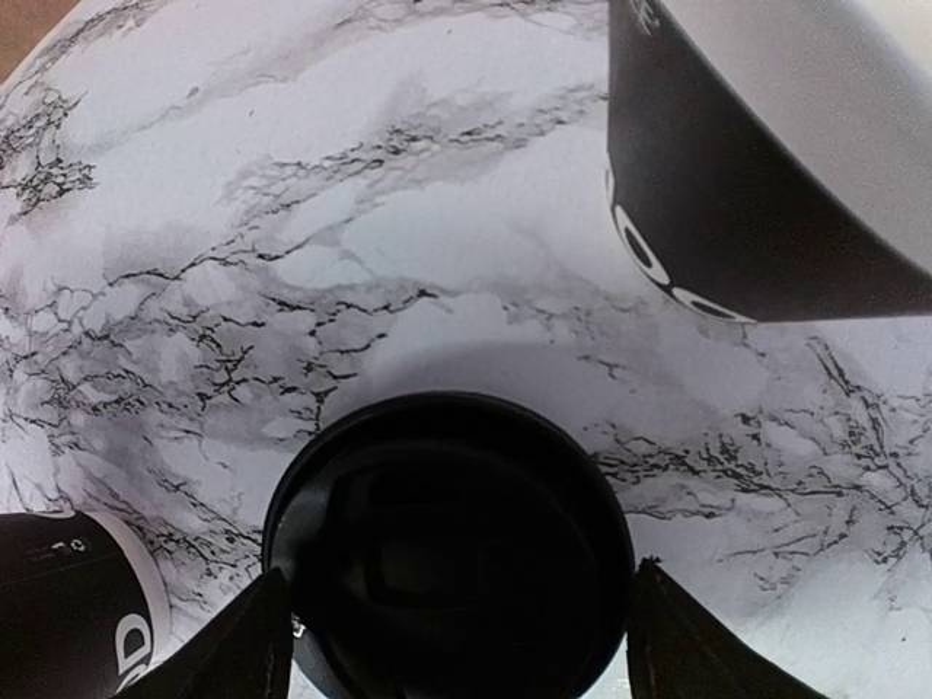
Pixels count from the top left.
Query: Tapping the black round lid on its right side as the camera sees it: will that move the black round lid away from the black cup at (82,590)?
Result: No
Query: Sweeping your gaze from the left side of the picture, which of the black round lid or the black cup would you notice later?
Result: The black round lid
